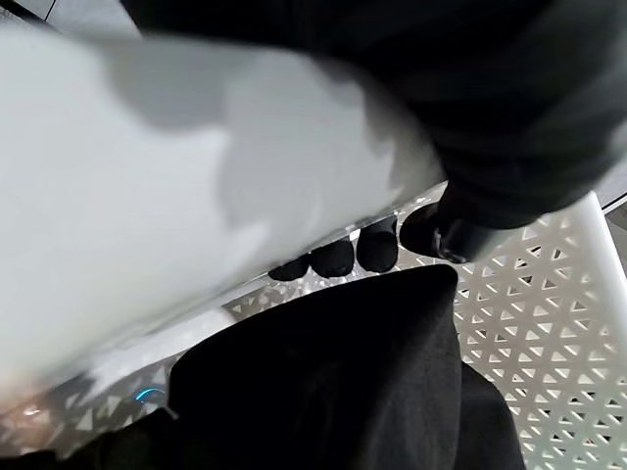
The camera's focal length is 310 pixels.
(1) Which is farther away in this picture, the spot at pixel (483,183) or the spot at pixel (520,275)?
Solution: the spot at pixel (520,275)
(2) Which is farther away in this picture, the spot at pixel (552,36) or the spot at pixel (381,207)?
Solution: the spot at pixel (381,207)
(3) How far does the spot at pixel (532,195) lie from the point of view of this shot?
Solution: 2.4 inches
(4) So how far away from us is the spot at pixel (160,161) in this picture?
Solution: 1.8 inches
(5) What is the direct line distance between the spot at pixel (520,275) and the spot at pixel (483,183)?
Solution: 5.6 inches
